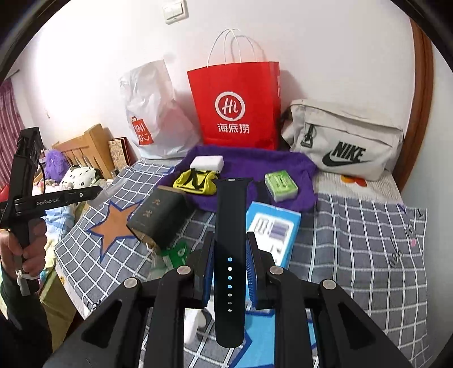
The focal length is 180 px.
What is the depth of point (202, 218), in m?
0.36
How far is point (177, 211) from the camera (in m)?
0.33
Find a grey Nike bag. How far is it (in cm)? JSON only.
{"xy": [345, 141], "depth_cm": 34.6}
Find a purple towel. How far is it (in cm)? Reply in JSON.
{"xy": [255, 164], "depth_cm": 46.8}
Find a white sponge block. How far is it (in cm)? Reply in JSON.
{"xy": [207, 163], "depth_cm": 44.3}
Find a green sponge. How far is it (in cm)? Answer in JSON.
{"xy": [281, 184], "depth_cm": 36.8}
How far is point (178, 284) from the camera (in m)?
0.07
